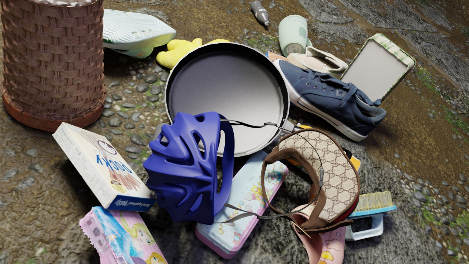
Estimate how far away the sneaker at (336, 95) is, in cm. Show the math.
Edge pixels: (273, 61), (380, 122)
Actual span parallel to the image plane ~ 27.3 cm
Span in the image = sqrt((380 - 273)**2 + (122 - 61)**2) = 123 px
Focal length ~ 340 px
Depth = focal length * actual span / span in the image = 340 * 27.3 / 123 = 75.5 cm
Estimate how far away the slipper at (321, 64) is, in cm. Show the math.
Edge pixels: (290, 53), (343, 72)
Actual span parallel to the image plane ~ 15.0 cm
Span in the image = sqrt((343 - 290)**2 + (72 - 53)**2) = 56 px
Depth = focal length * actual span / span in the image = 340 * 15.0 / 56 = 91.1 cm
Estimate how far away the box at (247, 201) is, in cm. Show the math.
Edge pixels: (280, 161), (211, 249)
Actual span parallel to the image plane ~ 18.3 cm
Span in the image = sqrt((280 - 211)**2 + (249 - 161)**2) = 112 px
Depth = focal length * actual span / span in the image = 340 * 18.3 / 112 = 55.6 cm
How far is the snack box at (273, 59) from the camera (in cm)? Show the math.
Edge pixels: (268, 50), (296, 105)
Actual span parallel to the image plane ~ 15.3 cm
Span in the image = sqrt((296 - 268)**2 + (105 - 50)**2) = 62 px
Depth = focal length * actual span / span in the image = 340 * 15.3 / 62 = 83.9 cm
